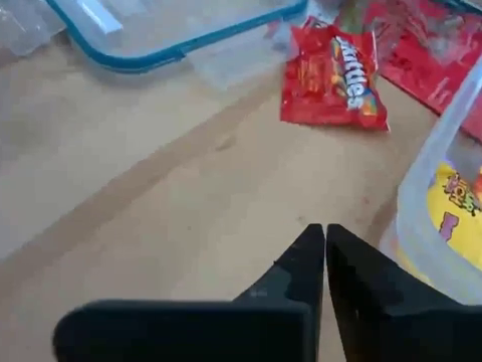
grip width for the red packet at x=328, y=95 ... 6.2 cm
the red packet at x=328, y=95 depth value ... 21.9 cm
